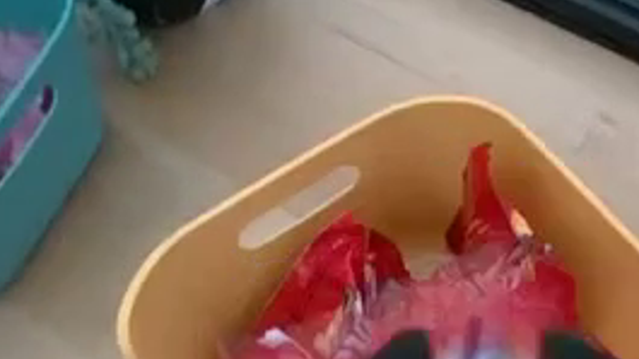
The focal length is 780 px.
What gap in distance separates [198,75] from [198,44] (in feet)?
0.067

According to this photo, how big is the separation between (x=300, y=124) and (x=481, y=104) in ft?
0.402

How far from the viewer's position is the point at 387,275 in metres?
0.270

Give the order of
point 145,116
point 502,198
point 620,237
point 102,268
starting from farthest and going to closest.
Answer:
point 145,116 → point 102,268 → point 502,198 → point 620,237

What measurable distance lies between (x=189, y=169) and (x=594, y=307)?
0.189 meters

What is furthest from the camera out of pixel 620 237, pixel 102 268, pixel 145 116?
pixel 145 116

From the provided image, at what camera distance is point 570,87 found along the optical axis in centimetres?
36.4

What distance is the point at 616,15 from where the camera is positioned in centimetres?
36.5

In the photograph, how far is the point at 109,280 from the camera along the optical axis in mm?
333

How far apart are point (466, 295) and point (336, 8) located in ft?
0.674

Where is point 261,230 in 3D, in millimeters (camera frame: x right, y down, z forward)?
(-23, 22, 332)

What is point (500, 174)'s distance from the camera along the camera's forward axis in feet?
0.884

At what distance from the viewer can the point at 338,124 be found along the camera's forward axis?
1.200 ft

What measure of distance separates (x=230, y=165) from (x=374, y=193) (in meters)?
0.096

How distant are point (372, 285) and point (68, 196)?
16.1 cm

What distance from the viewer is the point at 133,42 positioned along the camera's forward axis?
37.0 cm

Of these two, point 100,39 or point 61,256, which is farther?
point 100,39

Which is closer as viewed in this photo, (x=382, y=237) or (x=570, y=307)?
(x=570, y=307)

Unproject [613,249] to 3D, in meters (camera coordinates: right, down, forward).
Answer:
(0.094, 0.022, 0.238)

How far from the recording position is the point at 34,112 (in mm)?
327

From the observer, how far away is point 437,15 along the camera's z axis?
39.6 centimetres

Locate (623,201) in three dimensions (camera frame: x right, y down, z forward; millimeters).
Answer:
(134, 9, 329)

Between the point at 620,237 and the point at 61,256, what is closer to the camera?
the point at 620,237
